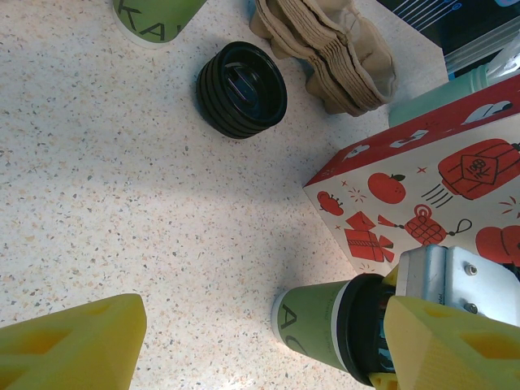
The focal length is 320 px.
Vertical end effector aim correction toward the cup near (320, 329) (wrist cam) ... down
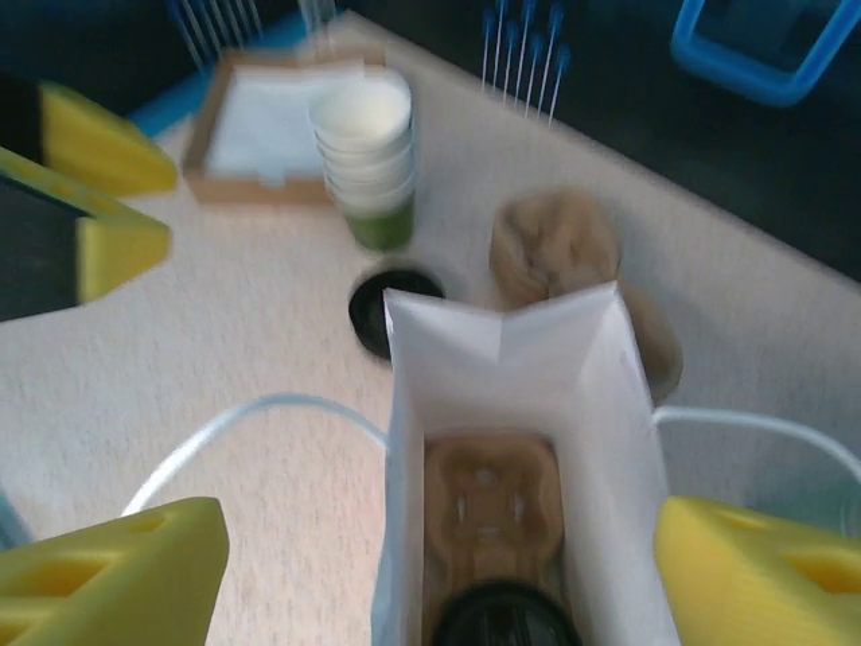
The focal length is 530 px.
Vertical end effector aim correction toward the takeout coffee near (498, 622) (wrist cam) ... down
